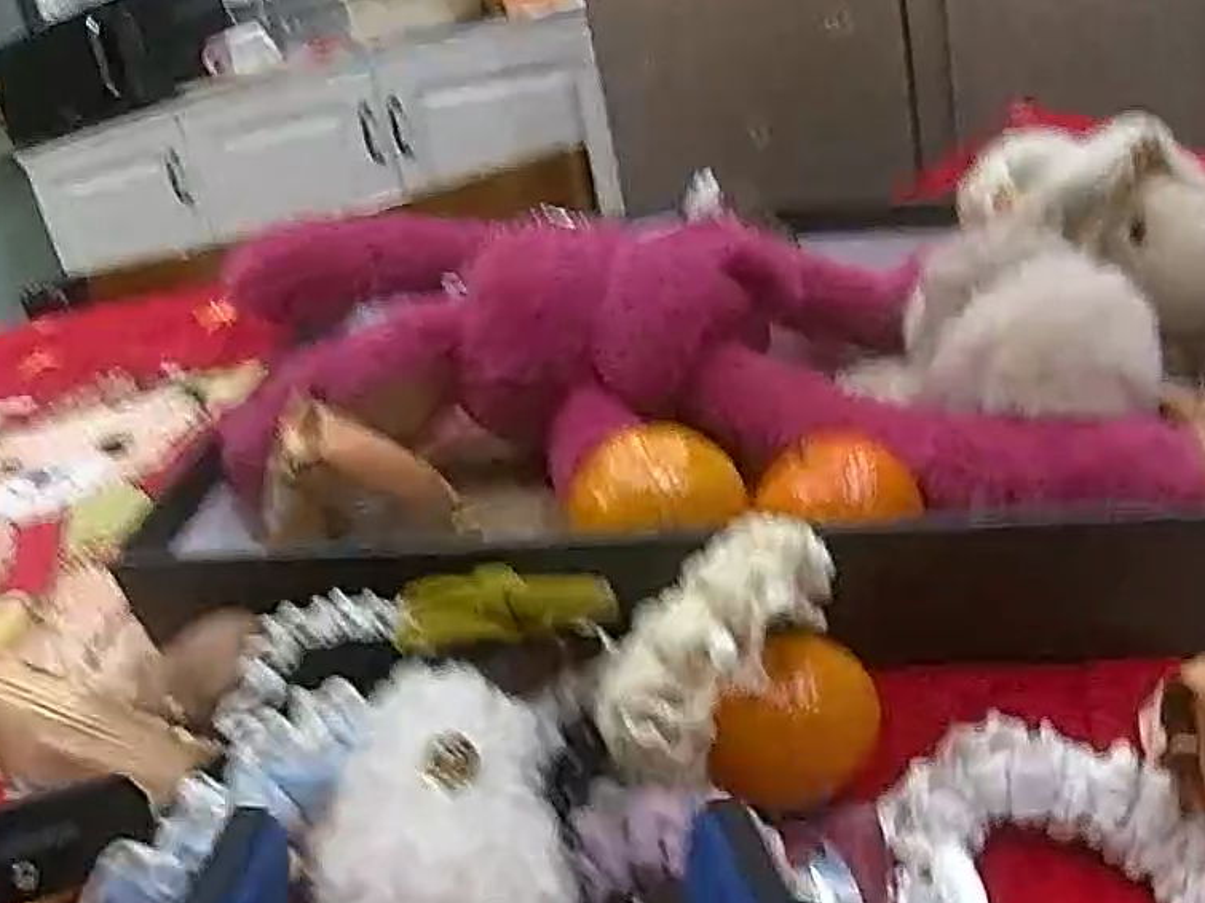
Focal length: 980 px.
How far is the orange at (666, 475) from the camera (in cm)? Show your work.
True span ≈ 3.6 cm
Edge pixels: (572, 482), (737, 471)
Span in the image = sqrt((737 - 572)^2 + (482 - 471)^2) = 165 px
Distance = focal length * true span / span in the image = 980 * 3.6 / 165 = 21.4 cm
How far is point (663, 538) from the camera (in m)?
0.193
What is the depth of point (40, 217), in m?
2.095
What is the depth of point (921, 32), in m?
0.946
